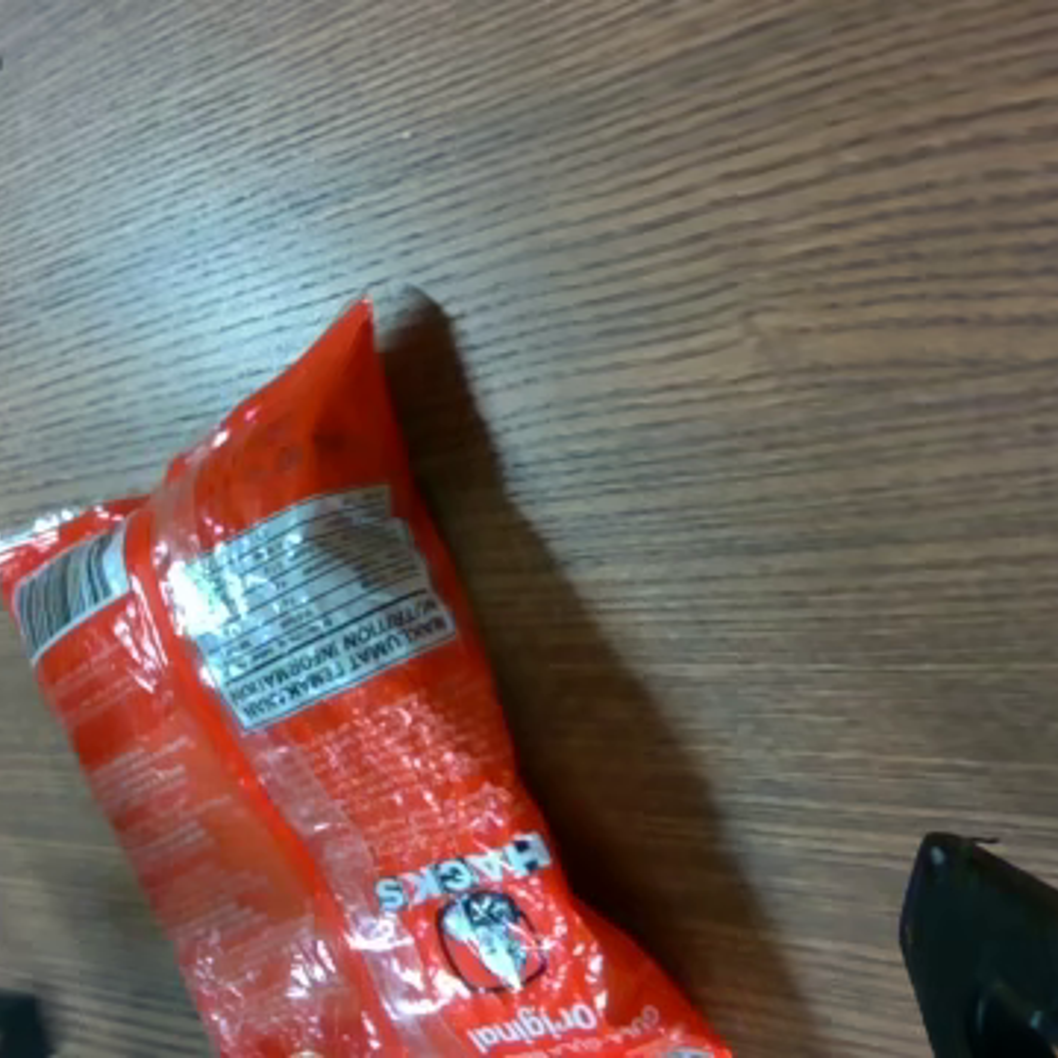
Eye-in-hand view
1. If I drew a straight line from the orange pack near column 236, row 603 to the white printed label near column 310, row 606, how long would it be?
14 mm
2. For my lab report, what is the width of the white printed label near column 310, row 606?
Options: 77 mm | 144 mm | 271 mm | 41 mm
41 mm
